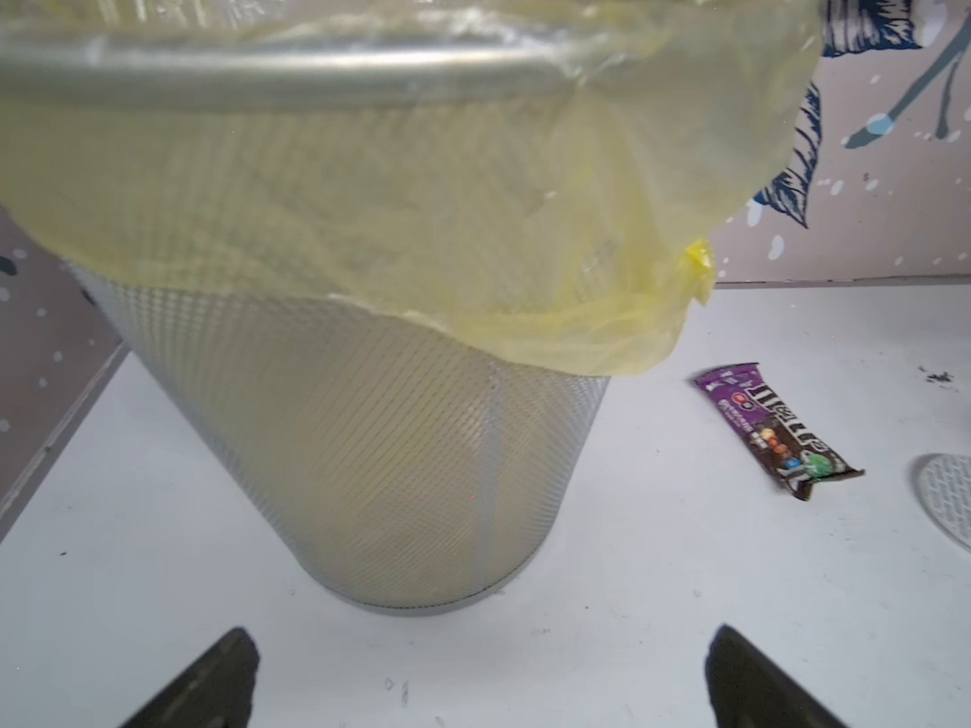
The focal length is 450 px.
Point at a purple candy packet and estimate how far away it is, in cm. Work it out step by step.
Location: (790, 451)
Opposite edges: (751, 451), (791, 411)
Apparent span = √((791 - 751)² + (451 - 411)²) = 57 px
Physical span ≈ 4.3 cm
Depth = focal length × physical span / apparent span = 450 × 4.3 / 57 = 33.9 cm
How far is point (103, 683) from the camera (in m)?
0.259
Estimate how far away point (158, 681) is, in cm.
26.0
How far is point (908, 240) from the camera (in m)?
0.538
